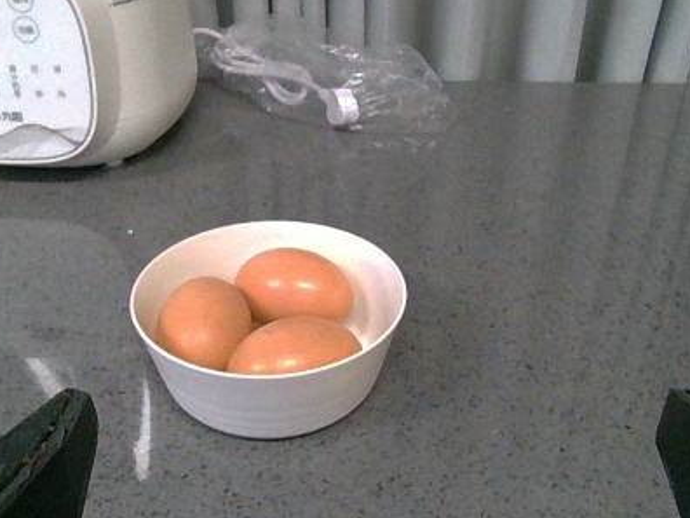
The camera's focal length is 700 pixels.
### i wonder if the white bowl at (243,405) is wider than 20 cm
no

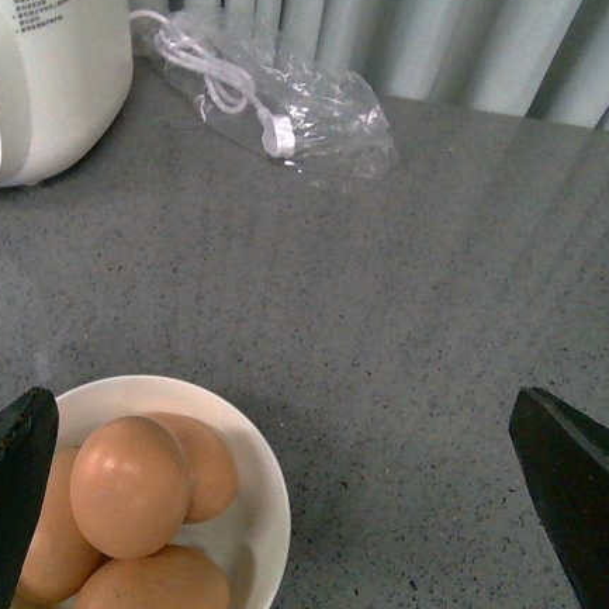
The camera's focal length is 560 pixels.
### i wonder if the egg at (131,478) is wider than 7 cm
no

